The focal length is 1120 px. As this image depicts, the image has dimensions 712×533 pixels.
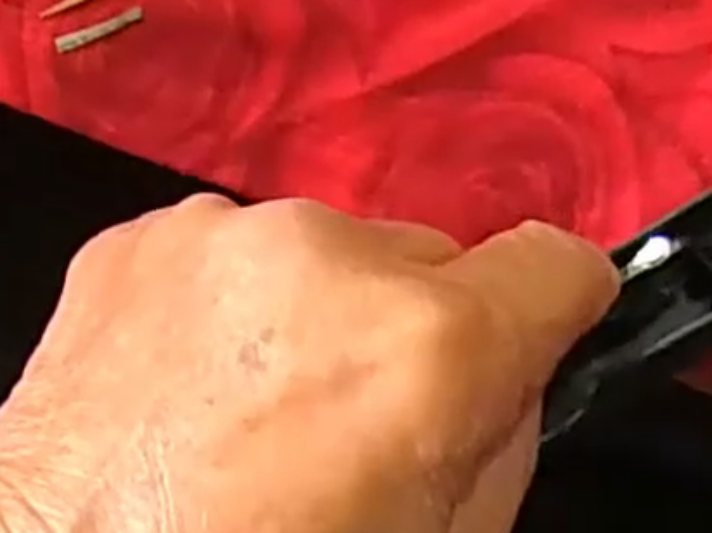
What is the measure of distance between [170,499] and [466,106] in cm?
14.3

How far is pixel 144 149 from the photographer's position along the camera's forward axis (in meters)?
0.266

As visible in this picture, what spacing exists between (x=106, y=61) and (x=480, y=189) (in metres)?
0.094

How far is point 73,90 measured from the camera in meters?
0.263

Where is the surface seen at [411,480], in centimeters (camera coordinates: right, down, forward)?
(0.7, 2.8, 15.3)

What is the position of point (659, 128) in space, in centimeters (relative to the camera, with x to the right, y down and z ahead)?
(7.0, -3.2, 26.6)

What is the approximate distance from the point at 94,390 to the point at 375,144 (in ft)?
0.395

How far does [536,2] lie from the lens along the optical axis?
0.264 m

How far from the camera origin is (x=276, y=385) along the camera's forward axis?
0.153 m

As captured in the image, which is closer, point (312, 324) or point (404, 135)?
point (312, 324)

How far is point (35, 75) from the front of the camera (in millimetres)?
263

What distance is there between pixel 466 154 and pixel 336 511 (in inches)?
5.21

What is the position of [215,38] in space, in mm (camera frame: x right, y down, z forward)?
(-33, -54, 262)

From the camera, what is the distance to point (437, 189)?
10.44 inches

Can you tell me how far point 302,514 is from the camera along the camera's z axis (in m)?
0.150

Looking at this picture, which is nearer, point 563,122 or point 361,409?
point 361,409

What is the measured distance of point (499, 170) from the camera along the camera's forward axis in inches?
10.45

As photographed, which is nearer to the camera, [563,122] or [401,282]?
[401,282]

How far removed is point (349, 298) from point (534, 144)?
12.3 centimetres

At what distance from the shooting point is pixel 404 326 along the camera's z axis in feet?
0.502

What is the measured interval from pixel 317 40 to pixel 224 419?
13.3 cm
